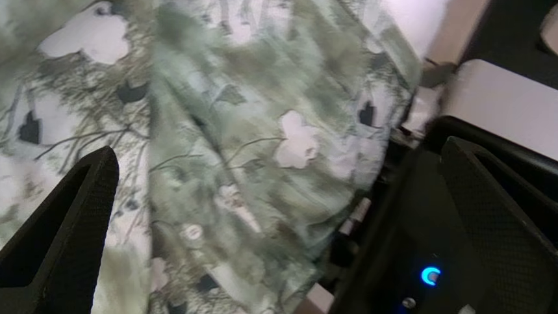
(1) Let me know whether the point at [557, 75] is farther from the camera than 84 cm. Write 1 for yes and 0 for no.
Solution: 0
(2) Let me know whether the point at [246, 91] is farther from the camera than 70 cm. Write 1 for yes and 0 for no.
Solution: 0
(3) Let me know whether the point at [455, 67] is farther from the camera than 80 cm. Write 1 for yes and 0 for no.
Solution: 0
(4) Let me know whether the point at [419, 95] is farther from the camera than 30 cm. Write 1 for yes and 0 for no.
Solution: 1
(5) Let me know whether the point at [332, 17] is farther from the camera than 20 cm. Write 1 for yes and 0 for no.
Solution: 1
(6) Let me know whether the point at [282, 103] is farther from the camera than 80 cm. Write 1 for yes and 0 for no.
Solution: 0
